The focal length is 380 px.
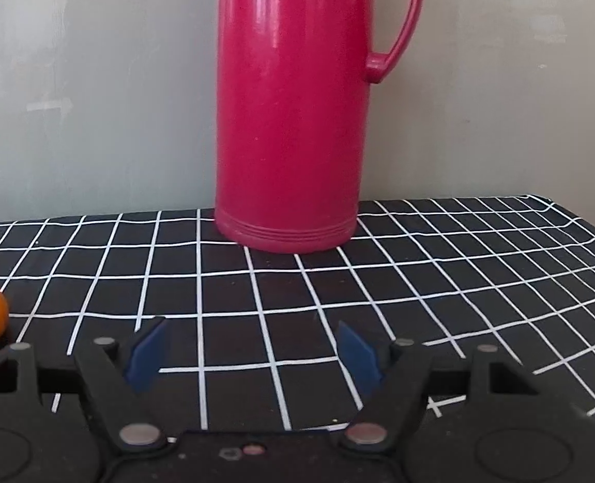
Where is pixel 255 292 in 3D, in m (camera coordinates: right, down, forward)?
(-0.029, 0.036, 0.265)

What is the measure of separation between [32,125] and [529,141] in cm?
64.7

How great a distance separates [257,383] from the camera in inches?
7.58

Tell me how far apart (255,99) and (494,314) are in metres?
0.243

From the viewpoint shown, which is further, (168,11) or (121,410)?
(168,11)

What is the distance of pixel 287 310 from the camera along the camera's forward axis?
0.818 ft

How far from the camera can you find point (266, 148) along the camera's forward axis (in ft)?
0.958

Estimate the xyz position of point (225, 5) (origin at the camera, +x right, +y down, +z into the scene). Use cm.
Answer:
(-5.4, -19.0, 26.4)

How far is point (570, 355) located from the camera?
215 mm

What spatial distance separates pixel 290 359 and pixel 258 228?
5.18 inches

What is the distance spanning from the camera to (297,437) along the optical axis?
0.058m

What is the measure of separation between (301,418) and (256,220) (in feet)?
0.582

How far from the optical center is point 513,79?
43.6 cm

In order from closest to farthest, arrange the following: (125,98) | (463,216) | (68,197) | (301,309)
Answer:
(301,309)
(125,98)
(68,197)
(463,216)

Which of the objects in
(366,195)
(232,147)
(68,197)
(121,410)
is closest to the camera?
(121,410)

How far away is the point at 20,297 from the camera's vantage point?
0.733ft

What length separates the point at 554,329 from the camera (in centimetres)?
24.1

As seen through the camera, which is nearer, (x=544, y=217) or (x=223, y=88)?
(x=223, y=88)

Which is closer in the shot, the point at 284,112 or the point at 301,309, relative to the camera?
the point at 301,309

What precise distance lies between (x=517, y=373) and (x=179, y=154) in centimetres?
37.0

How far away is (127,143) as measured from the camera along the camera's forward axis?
1.182 ft

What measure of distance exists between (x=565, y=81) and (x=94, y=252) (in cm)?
67.9

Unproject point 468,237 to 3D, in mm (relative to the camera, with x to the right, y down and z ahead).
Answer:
(177, -3, 369)
